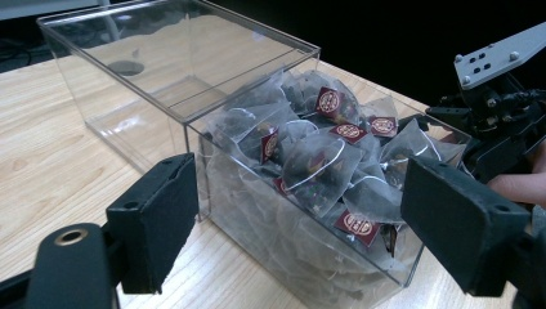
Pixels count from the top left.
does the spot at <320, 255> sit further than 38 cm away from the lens No.
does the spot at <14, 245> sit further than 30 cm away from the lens No.
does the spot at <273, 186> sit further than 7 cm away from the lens Yes.
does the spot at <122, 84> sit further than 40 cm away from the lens No.
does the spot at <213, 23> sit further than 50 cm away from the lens No.
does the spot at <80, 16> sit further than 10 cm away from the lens Yes.
